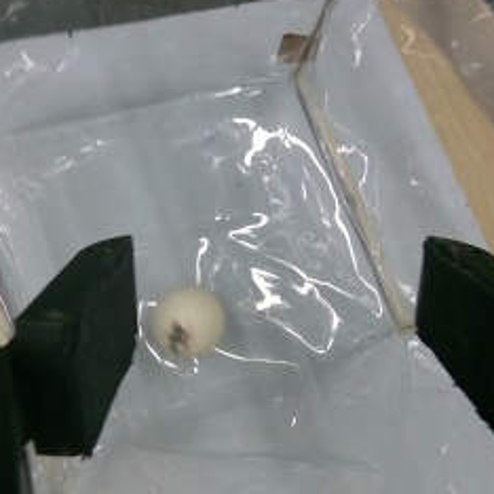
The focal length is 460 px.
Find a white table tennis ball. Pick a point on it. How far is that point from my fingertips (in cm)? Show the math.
Where the fingertips would meet: pixel (276, 267), depth ~ 11.2 cm
White table tennis ball: pixel (188, 313), depth ~ 28.7 cm
Forward = object depth - fingertip depth = 28.7 - 11.2 = 17.5 cm
Right of the fingertips ~ -4.1 cm
Down from the fingertips ~ 3.9 cm
Distance = sqrt(forward**2 + right**2 + down**2) = sqrt(17.5**2 + (-4.1)**2 + 3.9**2) = 18.4 cm
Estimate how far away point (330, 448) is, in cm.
28.3
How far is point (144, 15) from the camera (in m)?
0.329
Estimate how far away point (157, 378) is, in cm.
27.4
